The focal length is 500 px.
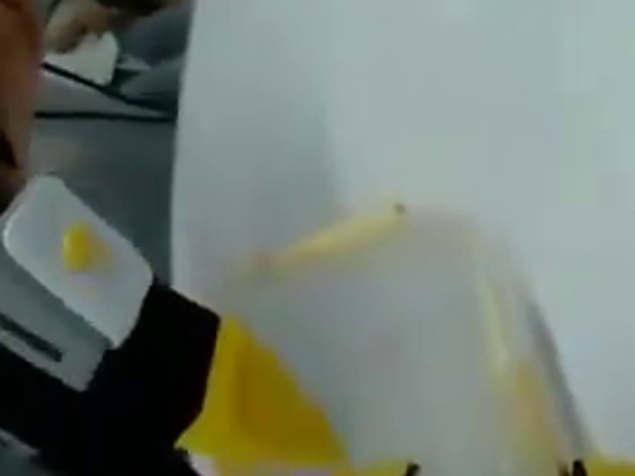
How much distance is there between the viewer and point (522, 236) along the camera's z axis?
0.212 metres

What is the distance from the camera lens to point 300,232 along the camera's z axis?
290 millimetres

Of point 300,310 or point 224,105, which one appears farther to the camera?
point 224,105

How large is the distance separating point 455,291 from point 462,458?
0.076 m

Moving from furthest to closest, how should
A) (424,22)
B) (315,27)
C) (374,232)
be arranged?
1. (315,27)
2. (424,22)
3. (374,232)

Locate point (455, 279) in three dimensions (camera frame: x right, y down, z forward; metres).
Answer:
(0.063, 0.019, 0.224)

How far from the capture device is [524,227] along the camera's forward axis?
21.2 cm

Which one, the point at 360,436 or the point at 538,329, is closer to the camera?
the point at 538,329

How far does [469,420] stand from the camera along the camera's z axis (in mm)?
198

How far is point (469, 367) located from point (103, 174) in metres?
0.312

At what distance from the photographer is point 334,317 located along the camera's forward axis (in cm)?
25.6

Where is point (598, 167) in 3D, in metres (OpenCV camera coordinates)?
(0.125, -0.032, 0.200)

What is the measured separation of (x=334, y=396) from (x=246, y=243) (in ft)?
0.376

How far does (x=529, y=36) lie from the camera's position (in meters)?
0.249

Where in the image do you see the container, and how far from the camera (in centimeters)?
(436, 401), 21.0 centimeters

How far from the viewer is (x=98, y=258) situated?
0.087m

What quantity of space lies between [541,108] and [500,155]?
0.109 ft

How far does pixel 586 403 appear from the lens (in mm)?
171
